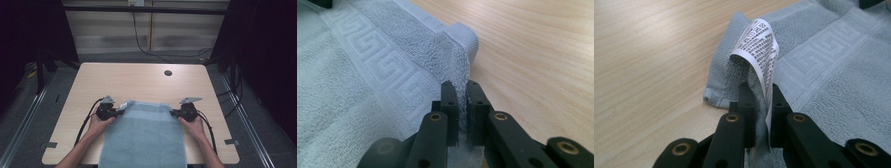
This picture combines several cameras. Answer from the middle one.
1. Report the depth value at the towel @ <367, 87>.
14.1 centimetres.
2. From where this photo was taken, how far away is the spot at pixel <553, 145>?
5.4 centimetres.
3. Depth ordering question: the spot at pixel <566, 48> in front of the spot at pixel <340, 132> relative to the camera? (Y/N)
N.
4. How far into the scene is the spot at pixel <444, 91>, counting from the camera?
8.9 centimetres.
5. Which object lies further away from the lens, the spot at pixel <344, 145> or the spot at pixel <309, 97>?
The spot at pixel <309, 97>.
